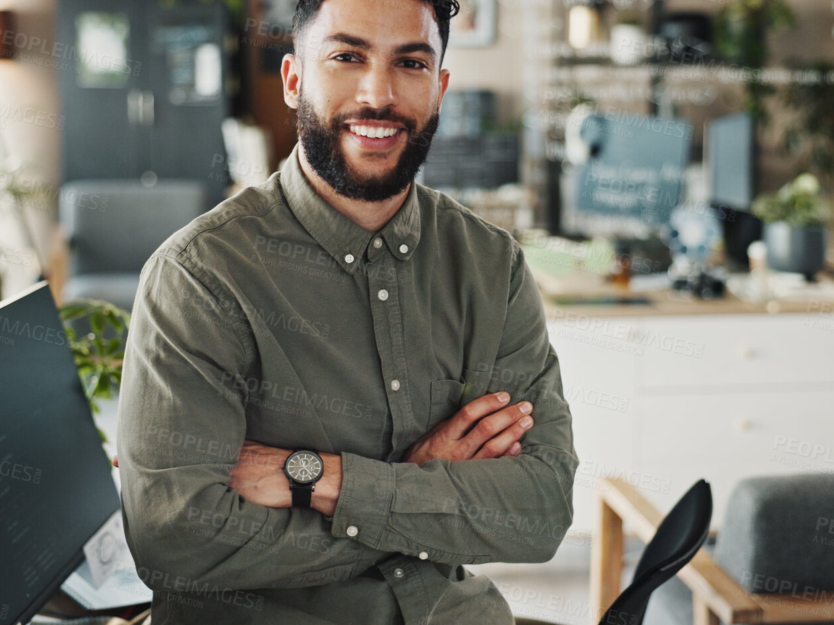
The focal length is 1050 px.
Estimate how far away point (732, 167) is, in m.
3.629
